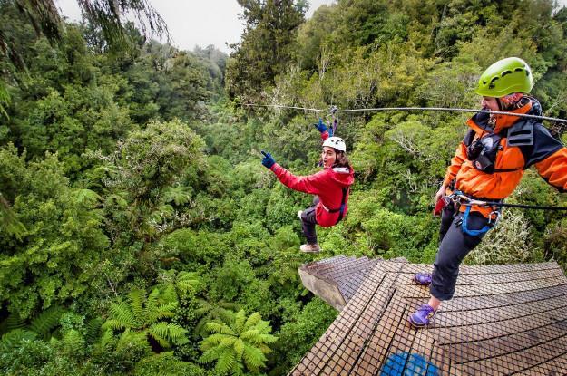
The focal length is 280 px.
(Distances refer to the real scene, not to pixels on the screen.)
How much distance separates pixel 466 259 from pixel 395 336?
5.71 meters

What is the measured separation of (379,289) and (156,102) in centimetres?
1804

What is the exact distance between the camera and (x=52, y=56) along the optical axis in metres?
11.3

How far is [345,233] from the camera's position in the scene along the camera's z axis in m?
8.76

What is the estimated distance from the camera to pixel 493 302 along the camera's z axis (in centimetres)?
391

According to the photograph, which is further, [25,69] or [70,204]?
[70,204]

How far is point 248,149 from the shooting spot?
17328 mm

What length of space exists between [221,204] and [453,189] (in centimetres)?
1058

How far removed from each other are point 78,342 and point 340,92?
518 inches

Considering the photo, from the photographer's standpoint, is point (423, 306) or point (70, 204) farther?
point (70, 204)

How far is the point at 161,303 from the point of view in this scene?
6.92 m

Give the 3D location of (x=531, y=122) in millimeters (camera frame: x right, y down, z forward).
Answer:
(2113, -557, 2348)

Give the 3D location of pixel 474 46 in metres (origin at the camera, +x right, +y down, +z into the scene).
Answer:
(10.51, -7.77, 15.11)

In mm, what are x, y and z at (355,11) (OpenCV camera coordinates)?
(4976, -12283, 19109)

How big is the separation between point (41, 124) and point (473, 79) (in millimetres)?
17615

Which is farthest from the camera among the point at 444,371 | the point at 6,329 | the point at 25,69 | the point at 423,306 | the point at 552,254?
the point at 552,254

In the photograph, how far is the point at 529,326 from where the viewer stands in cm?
354

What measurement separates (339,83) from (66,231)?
12.6 metres

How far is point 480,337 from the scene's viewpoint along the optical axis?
3.27 meters

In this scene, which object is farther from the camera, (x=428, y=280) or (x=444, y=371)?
(x=428, y=280)

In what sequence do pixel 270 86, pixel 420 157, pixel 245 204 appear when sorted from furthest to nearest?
pixel 270 86
pixel 245 204
pixel 420 157

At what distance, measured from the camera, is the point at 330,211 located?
14.1ft

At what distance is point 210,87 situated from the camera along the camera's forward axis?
3366 centimetres
